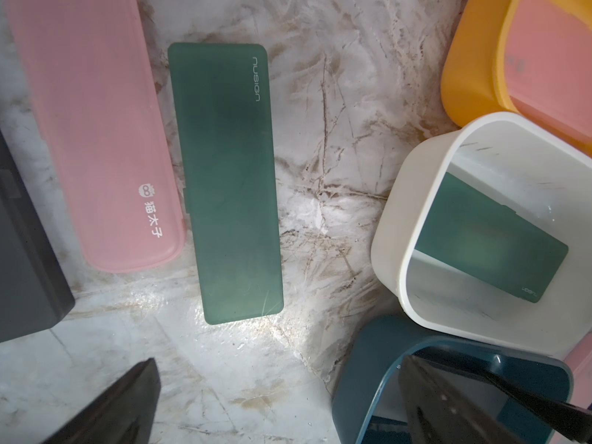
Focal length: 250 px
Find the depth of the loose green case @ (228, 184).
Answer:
0.185 metres
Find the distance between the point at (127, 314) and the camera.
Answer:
0.203 metres
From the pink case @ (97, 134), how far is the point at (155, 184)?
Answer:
0.046 metres
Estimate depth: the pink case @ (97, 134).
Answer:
0.163 metres
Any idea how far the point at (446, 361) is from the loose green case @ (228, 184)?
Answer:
0.314 metres
